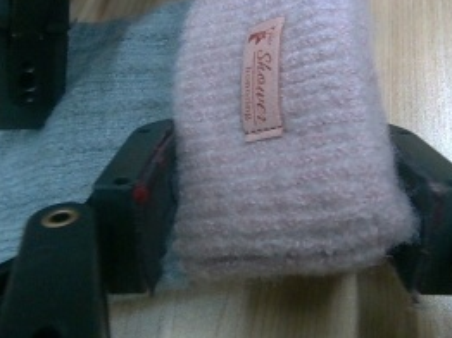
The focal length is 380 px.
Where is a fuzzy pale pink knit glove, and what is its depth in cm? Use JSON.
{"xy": [294, 209], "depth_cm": 7.5}
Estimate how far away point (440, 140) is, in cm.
10.7
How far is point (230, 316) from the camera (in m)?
0.102
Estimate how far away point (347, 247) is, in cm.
7.3
